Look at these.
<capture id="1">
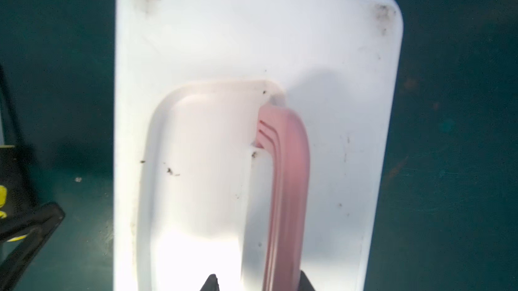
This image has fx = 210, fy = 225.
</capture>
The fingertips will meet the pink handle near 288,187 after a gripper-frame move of 0.012 m right, 0.057 m up and 0.011 m back.
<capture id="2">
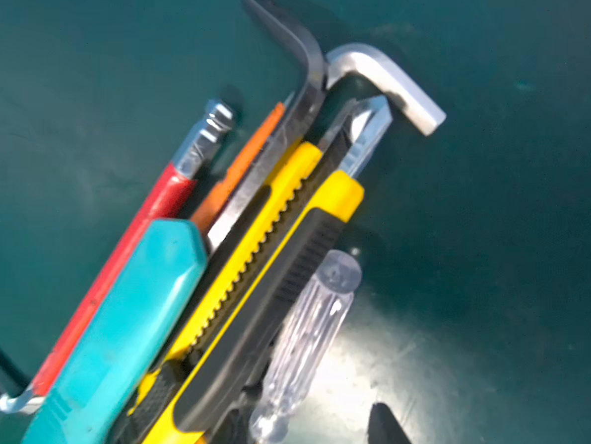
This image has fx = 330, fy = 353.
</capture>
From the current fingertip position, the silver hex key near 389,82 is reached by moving 0.030 m right, 0.083 m up and 0.052 m forward.
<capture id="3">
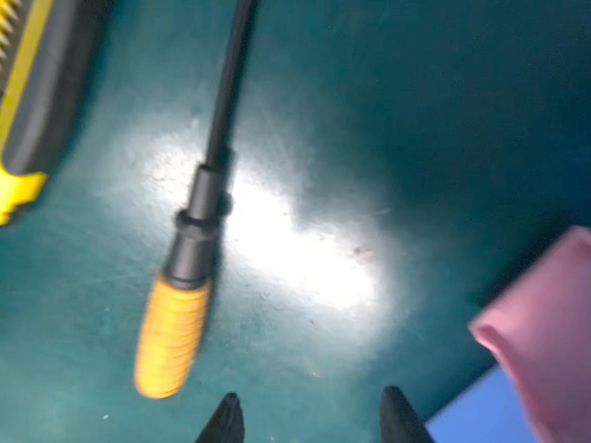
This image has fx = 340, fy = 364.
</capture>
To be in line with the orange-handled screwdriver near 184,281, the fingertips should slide 0.043 m left.
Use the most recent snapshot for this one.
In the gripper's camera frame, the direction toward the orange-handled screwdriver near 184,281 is up.
